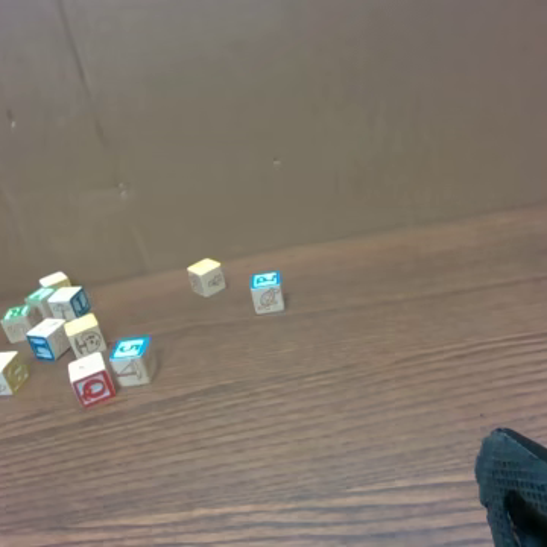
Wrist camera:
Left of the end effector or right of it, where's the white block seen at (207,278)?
left
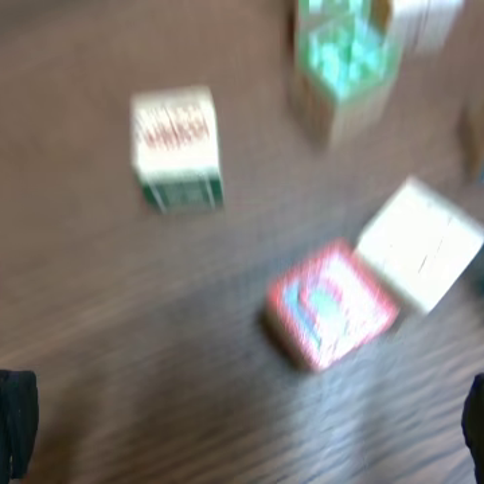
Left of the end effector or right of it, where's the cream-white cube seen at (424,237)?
right
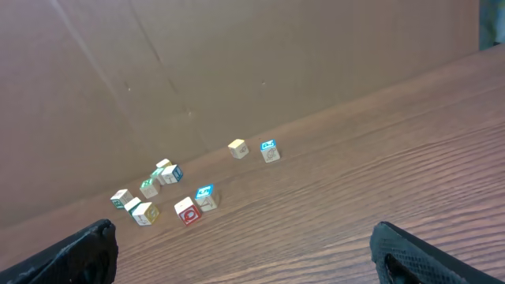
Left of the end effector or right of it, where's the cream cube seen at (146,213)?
left
